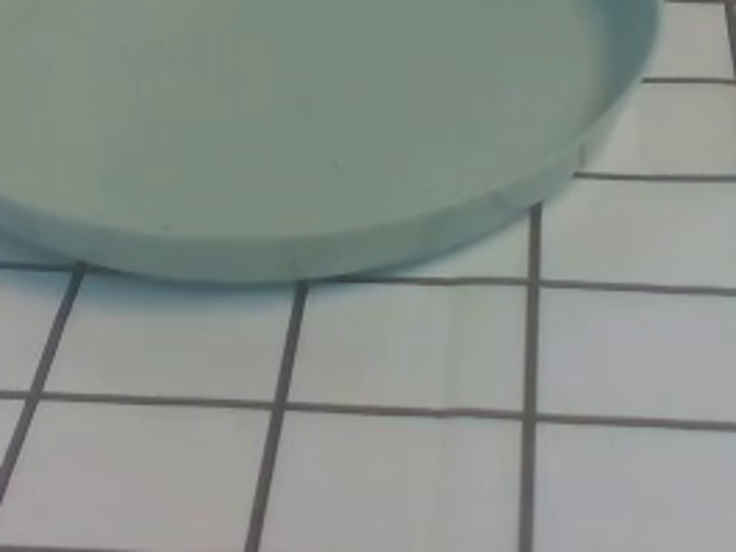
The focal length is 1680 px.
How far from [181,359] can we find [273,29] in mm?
123

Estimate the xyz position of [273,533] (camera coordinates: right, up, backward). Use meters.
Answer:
(-0.017, -0.047, -0.308)

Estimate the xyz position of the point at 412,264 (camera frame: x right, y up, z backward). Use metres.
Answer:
(0.010, 0.002, -0.365)

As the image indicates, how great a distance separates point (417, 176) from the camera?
1.266ft

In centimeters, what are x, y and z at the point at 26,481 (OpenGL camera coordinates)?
(-6.5, -3.9, -32.0)

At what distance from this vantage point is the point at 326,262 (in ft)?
1.151

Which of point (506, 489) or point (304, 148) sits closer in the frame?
point (506, 489)

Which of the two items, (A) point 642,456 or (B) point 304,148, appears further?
(B) point 304,148

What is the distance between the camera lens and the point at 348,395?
336 millimetres

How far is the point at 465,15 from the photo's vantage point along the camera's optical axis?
1.440 feet

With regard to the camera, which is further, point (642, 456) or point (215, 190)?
point (215, 190)

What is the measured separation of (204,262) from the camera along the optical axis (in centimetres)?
34.9

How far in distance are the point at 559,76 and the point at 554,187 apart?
0.158 feet

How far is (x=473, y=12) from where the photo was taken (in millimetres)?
440

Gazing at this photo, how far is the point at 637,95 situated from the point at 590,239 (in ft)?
0.195

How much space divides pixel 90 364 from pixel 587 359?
0.333 feet

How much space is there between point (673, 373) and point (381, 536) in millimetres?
73

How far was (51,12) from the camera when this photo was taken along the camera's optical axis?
1.457 feet

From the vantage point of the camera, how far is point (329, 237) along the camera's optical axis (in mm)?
346

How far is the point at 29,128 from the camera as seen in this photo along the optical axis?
40.4cm

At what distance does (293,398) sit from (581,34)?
0.471ft
